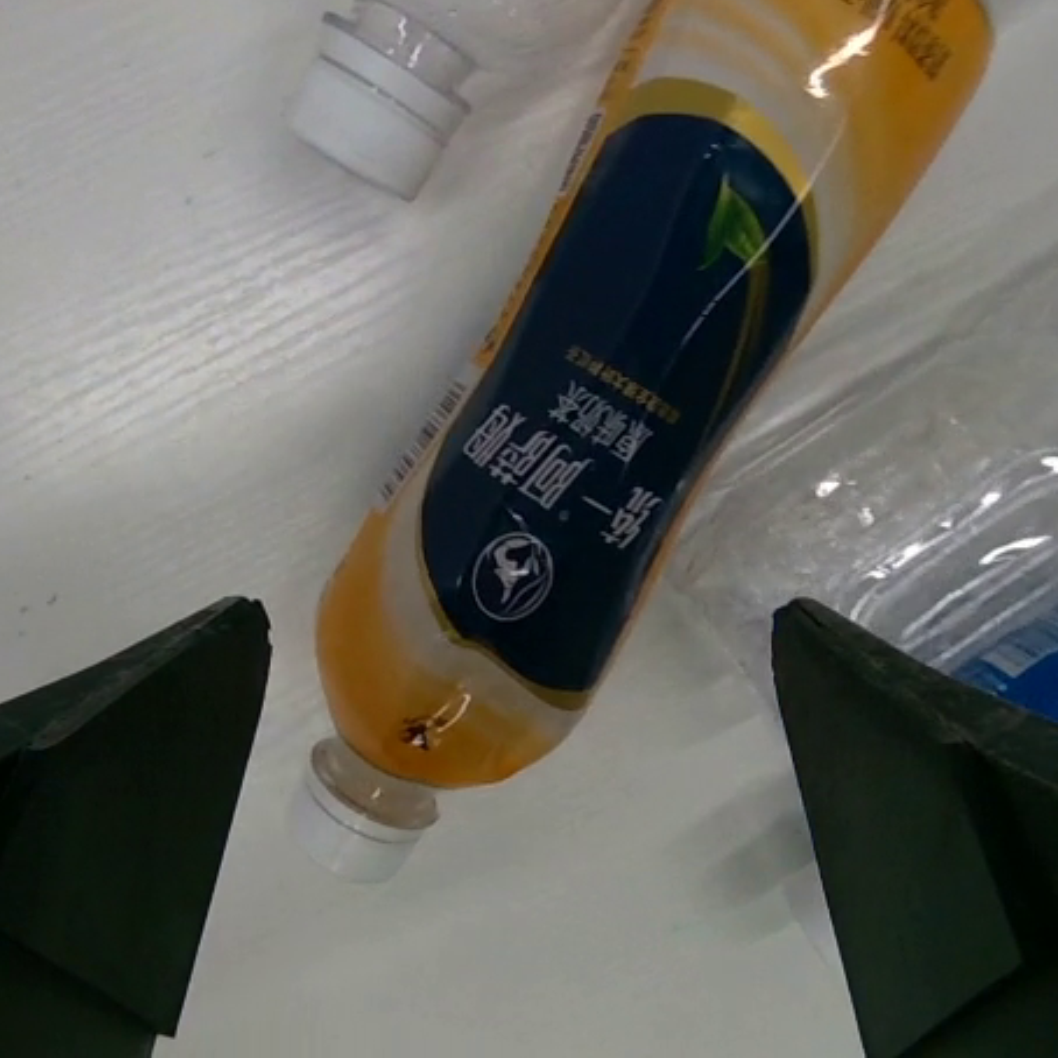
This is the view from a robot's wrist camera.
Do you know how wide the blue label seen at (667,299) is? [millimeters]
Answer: I'd say 47 mm.
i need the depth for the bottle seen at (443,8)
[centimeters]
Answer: That's 18.6 cm.
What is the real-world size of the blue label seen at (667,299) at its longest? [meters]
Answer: Looks like 0.105 m.
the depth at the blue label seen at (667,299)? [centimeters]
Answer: Estimated at 16.7 cm.
